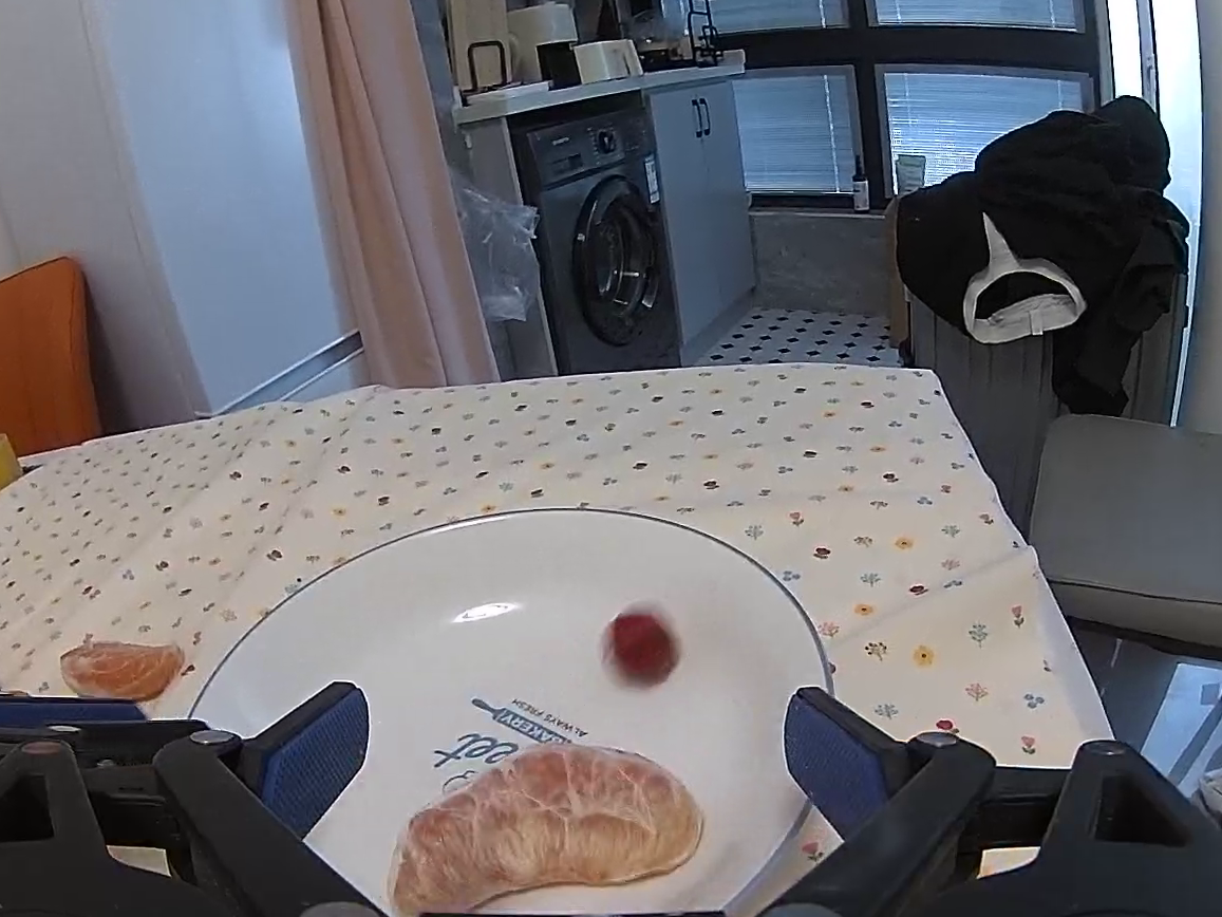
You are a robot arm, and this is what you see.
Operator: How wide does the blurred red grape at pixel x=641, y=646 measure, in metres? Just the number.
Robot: 0.026
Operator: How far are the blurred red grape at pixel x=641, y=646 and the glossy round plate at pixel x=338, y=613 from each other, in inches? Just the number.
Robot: 4.6
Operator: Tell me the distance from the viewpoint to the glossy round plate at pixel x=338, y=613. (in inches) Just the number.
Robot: 11.5
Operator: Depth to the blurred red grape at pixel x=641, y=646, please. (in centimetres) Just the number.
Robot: 27.2
